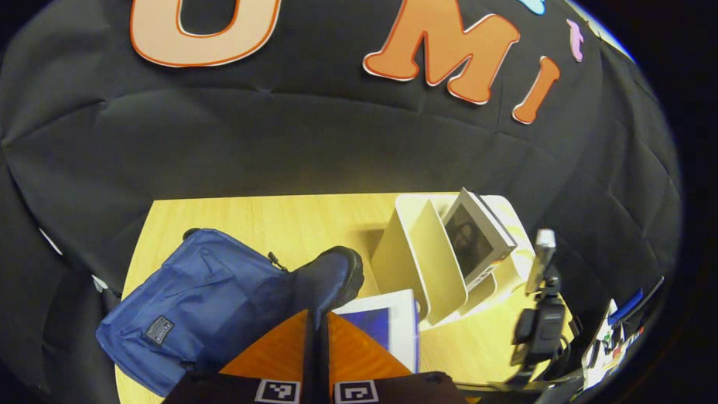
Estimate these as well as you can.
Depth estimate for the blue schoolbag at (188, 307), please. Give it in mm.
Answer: The depth is 258 mm.
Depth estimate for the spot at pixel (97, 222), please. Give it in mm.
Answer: The depth is 357 mm.
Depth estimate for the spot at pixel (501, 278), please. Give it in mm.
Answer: The depth is 452 mm.
